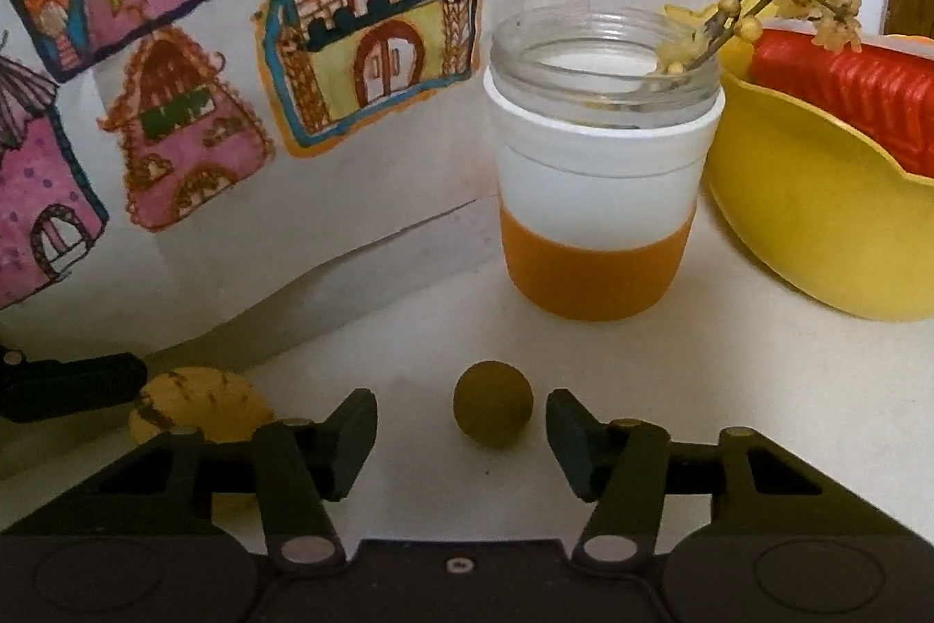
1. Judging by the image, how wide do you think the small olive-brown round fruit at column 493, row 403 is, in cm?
2.7 centimeters, roughly.
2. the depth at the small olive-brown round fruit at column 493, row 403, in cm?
It's about 16.1 centimeters away.
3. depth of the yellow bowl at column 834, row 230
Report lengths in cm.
About 15.2 centimeters from the camera.
